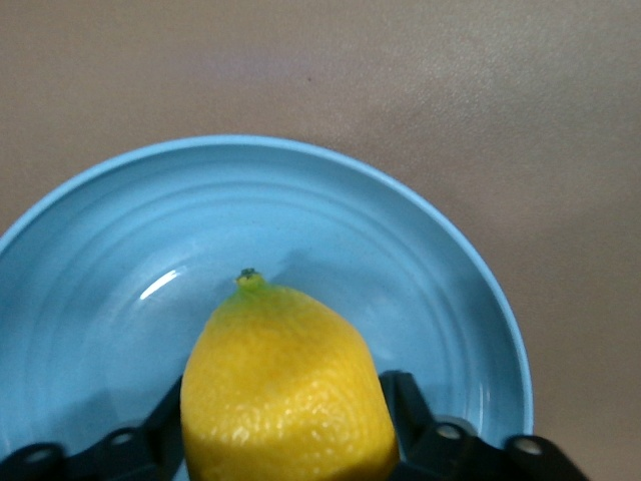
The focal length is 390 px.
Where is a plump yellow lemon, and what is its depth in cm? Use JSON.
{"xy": [288, 386], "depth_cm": 9.2}
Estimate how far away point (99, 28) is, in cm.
13.4
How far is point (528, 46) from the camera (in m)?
0.14
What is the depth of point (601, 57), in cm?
13.9
